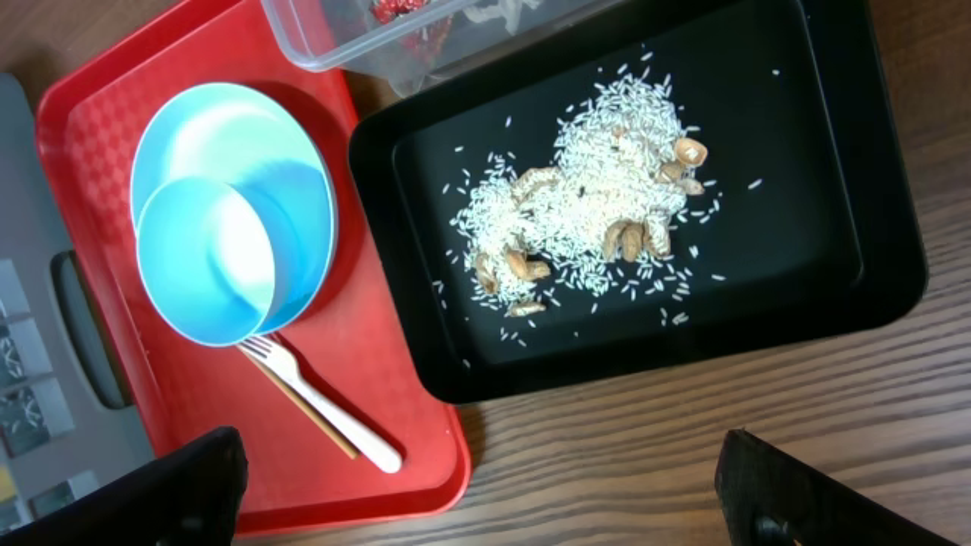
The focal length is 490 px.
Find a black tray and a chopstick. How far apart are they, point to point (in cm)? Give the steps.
Black tray: pixel (810, 240), depth: about 26.8 cm
Chopstick: pixel (311, 414), depth: about 38.7 cm
Gap in the image plane: about 34.0 cm
Depth gap = 38.7 - 26.8 = 11.9 cm
Straight-line distance = sqrt(gap in the image plane^2 + depth gap^2) = sqrt(34.0^2 + 11.9^2) = 36.0 cm
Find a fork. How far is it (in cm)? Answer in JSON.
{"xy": [261, 348], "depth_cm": 38.9}
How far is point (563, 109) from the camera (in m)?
0.294
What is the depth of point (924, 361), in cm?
26.5
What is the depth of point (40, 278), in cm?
40.9
